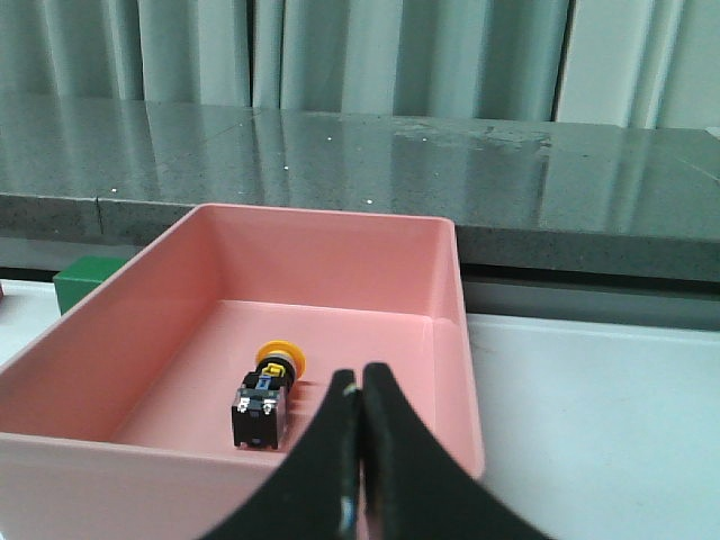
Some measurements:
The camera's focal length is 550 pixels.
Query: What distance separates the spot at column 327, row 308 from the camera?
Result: The depth is 542 millimetres.
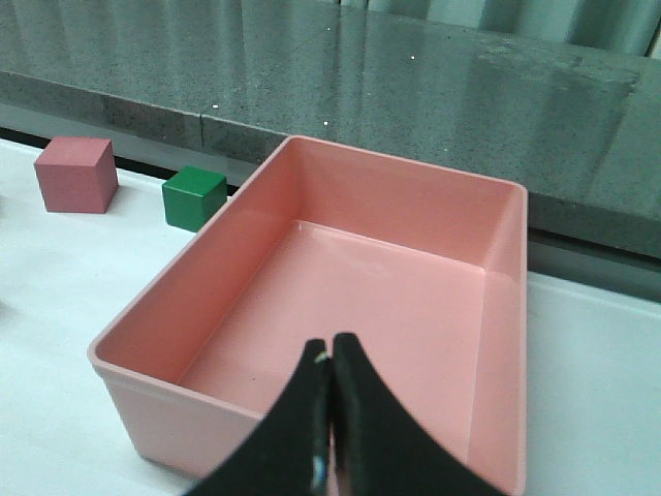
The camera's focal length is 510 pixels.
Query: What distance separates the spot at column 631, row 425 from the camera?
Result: The depth is 398 millimetres.
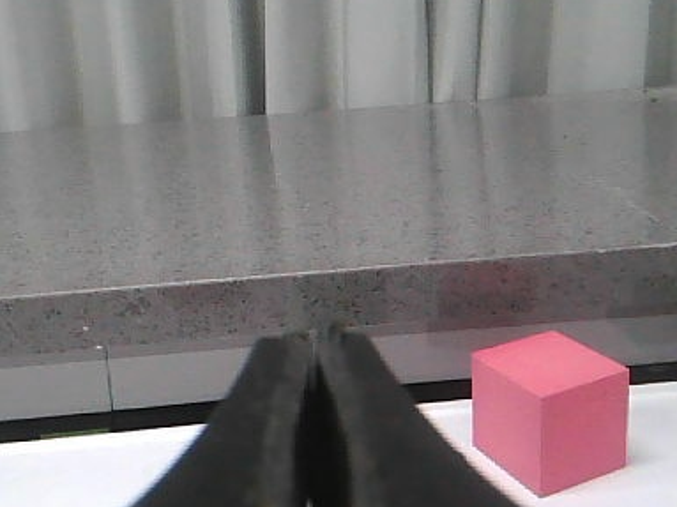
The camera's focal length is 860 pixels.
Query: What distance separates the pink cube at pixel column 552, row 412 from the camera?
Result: The depth is 459 millimetres.
